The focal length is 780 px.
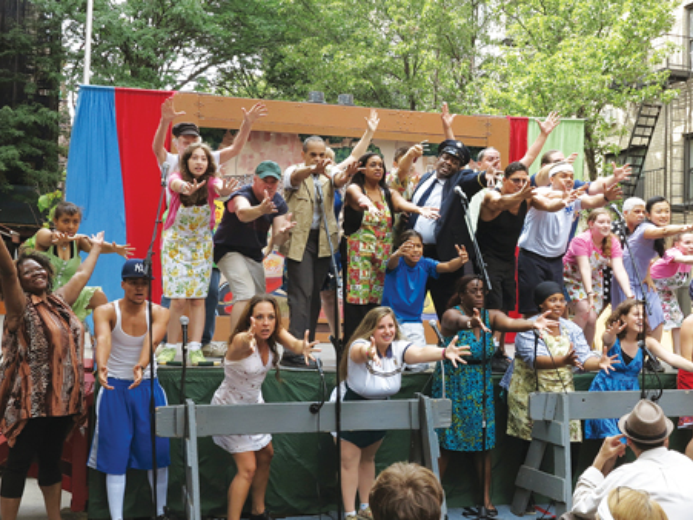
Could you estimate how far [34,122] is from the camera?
23.9 meters

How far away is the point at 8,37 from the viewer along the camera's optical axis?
79.5 ft

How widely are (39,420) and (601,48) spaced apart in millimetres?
17402

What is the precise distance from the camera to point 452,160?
6436 millimetres

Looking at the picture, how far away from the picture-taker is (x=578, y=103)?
1913cm

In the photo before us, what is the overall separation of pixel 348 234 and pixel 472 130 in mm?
4251

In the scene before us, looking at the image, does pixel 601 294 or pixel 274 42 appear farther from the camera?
pixel 274 42

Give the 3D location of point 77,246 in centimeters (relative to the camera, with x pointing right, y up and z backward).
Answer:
(-215, 10, -641)

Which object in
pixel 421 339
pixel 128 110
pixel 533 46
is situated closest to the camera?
pixel 421 339

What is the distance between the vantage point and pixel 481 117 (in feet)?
33.2

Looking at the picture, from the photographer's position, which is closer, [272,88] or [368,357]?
[368,357]

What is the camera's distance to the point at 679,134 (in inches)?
853

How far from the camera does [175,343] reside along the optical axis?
6.42 m

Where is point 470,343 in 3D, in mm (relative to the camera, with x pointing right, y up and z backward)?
(909, -611, -5691)

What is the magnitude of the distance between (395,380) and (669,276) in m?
3.21

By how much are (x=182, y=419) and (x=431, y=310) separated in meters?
6.06

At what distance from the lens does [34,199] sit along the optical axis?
23.8m

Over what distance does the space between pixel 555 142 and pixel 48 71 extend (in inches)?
671

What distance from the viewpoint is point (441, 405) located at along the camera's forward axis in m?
5.06

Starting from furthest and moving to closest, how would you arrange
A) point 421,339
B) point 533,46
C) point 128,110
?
1. point 533,46
2. point 128,110
3. point 421,339

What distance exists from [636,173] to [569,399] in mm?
18541

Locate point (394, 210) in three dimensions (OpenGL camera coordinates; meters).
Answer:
(0.41, 0.42, -6.66)

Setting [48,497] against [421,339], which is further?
[421,339]
